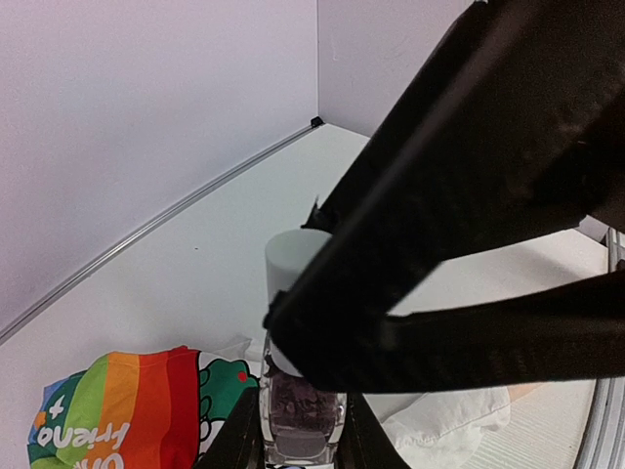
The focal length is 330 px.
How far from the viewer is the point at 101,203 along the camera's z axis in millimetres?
486

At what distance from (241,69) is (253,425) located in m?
0.642

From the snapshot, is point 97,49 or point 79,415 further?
point 97,49

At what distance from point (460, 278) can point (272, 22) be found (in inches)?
23.21

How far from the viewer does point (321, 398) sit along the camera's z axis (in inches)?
2.73

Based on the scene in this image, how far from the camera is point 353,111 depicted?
77.1cm

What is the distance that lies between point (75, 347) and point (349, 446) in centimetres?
46.3

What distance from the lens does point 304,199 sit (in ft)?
1.918

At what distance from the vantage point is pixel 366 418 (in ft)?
0.232

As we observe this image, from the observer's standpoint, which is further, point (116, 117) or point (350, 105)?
point (350, 105)

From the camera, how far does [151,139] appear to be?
0.514 m

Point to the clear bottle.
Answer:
(302, 405)

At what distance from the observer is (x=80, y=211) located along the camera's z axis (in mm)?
458

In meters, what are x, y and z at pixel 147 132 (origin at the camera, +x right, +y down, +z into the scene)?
(-0.262, -0.161, 0.502)

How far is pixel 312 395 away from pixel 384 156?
0.187 feet

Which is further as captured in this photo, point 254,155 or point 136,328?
point 254,155

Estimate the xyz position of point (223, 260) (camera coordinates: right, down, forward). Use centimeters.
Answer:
(-12.0, 4.7, 48.4)

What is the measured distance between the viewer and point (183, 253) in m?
0.498
